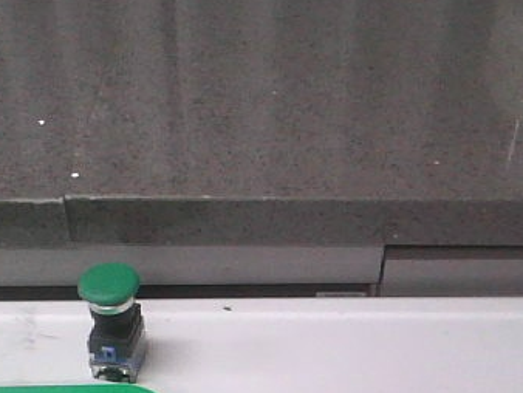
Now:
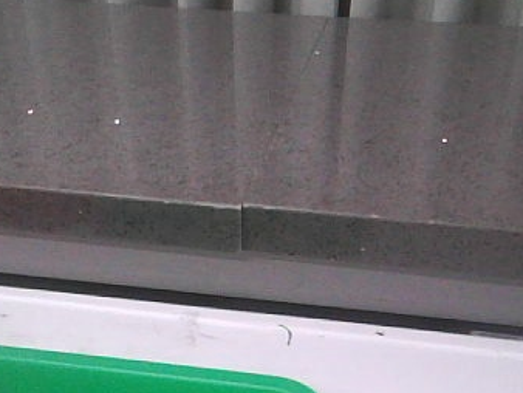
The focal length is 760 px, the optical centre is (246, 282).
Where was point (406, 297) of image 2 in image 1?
[249, 269]
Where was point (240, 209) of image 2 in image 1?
[62, 202]
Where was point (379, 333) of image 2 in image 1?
[227, 308]
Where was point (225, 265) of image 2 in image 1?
[56, 257]
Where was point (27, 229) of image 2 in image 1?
out of view
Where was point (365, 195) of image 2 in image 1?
[196, 170]
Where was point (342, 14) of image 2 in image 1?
out of view
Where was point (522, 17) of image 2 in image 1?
out of view
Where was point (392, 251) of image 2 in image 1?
[228, 229]
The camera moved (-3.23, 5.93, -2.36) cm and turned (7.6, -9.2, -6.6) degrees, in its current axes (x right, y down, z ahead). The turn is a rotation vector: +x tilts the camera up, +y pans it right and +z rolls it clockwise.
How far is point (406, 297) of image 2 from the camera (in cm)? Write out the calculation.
Match in image 1: (249, 269)
Lens distortion: small
With the camera's turn undone = (249, 269) rotated by (-7.6, 9.2, 6.6) degrees = (368, 378)
Parallax in y = 378 - 297 = 81 px
Pixels from centre = 378 - 282 = 96 px
Depth = (focal length * move down - pixels from centre * move ahead) / parallax = (760 * 5.93 - 96 * (-2.36)) / 81 = (4506.8 - (-226.56)) / 81 = 4733.36 / 81 = 58.4 cm
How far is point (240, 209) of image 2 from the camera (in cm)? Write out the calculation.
Match in image 1: (62, 202)
Lens distortion: small
With the camera's turn undone = (62, 202) rotated by (-7.6, 9.2, 6.6) degrees = (192, 291)
Parallax in y = 291 - 209 = 82 px
Pixels from centre = 291 - 282 = 9 px
Depth = (focal length * move down - pixels from centre * move ahead) / parallax = (760 * 5.93 - 9 * (-2.36)) / 82 = (4506.8 - (-21.24)) / 82 = 4528.04 / 82 = 55.2 cm
